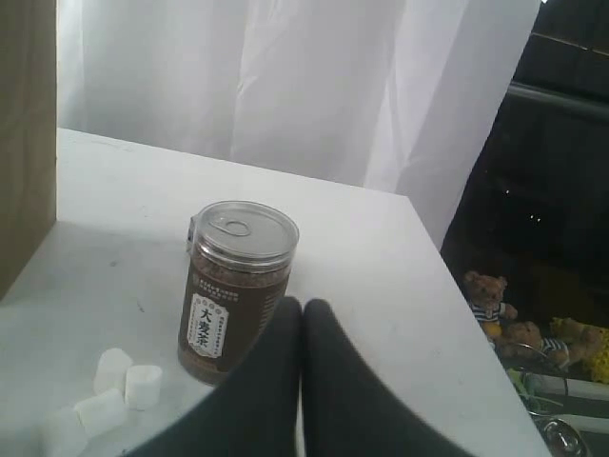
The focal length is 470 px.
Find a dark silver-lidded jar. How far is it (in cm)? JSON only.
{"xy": [232, 285], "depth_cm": 31.3}
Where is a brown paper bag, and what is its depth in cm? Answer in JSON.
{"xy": [24, 144], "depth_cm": 39.4}
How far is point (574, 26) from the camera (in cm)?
152.4
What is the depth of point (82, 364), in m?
0.348
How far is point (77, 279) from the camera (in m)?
0.429
